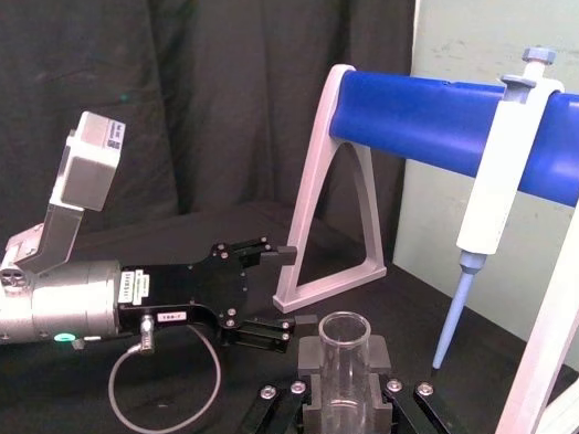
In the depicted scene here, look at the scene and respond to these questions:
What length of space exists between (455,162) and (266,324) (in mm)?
198

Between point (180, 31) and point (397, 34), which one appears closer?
point (180, 31)

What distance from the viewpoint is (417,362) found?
1.455 ft

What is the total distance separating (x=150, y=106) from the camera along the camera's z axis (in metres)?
0.71

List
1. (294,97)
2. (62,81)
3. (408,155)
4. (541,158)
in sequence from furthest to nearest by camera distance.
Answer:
(294,97) > (62,81) > (408,155) > (541,158)

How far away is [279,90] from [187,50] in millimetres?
178

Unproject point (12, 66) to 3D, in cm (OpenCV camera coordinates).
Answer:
(-37.7, -20.5, 60.2)

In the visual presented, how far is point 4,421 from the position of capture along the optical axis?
38.3cm

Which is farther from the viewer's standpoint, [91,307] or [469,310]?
[469,310]

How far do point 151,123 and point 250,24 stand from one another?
235 millimetres

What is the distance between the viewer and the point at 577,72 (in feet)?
2.05

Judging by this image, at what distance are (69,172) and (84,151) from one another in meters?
0.01

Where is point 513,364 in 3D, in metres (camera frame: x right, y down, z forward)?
(0.231, 0.153, 0.438)

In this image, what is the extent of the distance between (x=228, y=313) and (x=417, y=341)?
24.0 centimetres

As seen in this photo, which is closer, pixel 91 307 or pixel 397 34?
pixel 91 307

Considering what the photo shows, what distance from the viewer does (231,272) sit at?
1.213ft

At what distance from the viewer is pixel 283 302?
0.52 m

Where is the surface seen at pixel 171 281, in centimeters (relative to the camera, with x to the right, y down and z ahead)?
(-9.4, 5.1, 35.3)

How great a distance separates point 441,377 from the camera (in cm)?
42.5

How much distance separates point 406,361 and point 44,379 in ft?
1.17

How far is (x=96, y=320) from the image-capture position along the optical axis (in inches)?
12.71

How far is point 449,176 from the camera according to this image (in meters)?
0.89

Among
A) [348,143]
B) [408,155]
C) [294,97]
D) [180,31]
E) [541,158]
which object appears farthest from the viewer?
[294,97]
